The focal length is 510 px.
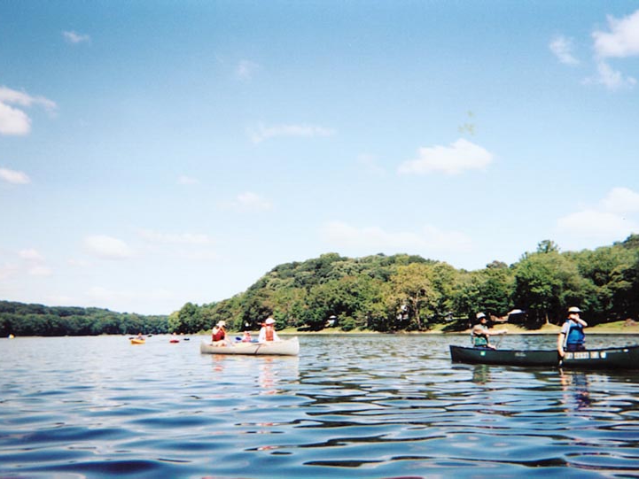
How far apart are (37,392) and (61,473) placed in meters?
10.7

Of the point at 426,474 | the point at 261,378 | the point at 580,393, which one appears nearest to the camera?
the point at 426,474

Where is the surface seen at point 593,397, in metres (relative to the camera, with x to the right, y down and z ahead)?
(7.13, 4.12, 13.17)

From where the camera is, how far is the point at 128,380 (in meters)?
19.8

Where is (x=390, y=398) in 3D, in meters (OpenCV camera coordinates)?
(1.81, 4.09, 12.96)

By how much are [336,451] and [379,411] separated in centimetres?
360

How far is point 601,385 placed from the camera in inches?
617

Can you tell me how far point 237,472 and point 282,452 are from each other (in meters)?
1.11

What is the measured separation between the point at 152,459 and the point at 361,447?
309 centimetres

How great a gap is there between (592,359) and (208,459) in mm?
17092

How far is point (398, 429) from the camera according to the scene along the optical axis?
9.05 m

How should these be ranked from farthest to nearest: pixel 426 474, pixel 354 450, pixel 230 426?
pixel 230 426 > pixel 354 450 > pixel 426 474

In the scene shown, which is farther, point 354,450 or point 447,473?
point 354,450

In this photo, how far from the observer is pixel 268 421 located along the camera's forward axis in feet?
33.5

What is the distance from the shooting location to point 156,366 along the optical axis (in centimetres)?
2850

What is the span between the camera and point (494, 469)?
6.56m

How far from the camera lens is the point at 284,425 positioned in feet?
31.9

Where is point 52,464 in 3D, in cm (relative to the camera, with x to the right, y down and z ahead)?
(-380, 321, 723)

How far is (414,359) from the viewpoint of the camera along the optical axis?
92.9 feet

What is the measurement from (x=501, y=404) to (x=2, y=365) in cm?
3014

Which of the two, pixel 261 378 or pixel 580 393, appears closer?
pixel 580 393

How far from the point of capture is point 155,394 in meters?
14.9

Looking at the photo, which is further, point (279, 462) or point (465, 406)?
point (465, 406)
